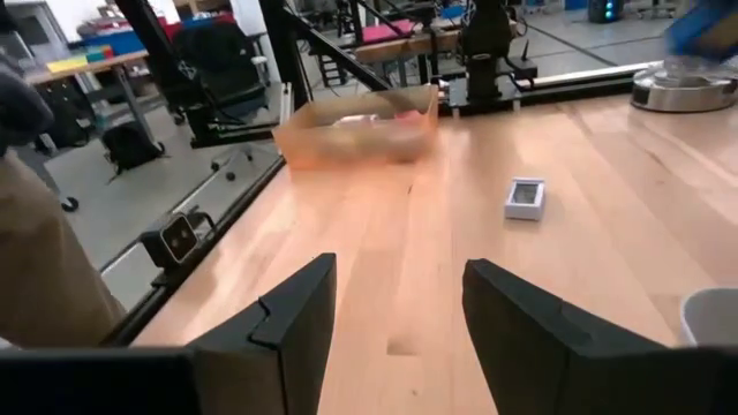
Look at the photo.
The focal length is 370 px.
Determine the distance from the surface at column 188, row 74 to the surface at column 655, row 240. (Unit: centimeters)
84.4
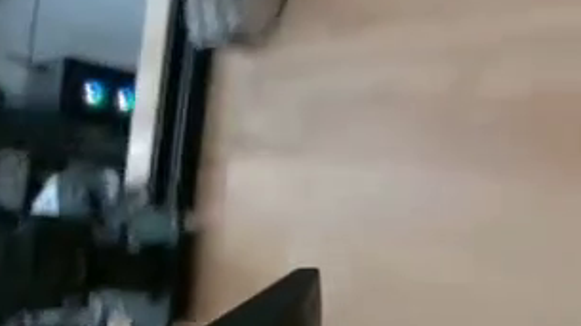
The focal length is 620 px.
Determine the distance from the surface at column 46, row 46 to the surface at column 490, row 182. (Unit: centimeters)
453.1
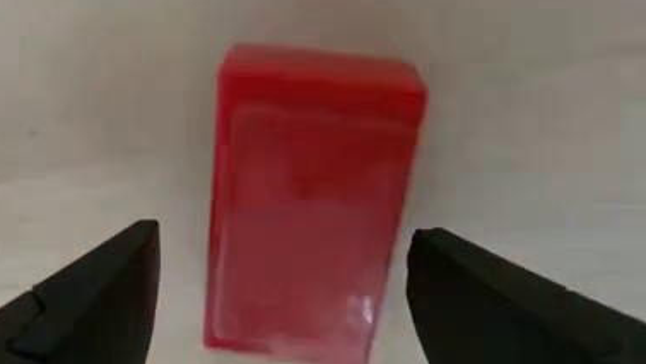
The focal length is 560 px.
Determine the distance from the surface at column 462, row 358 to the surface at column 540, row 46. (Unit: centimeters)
5.5
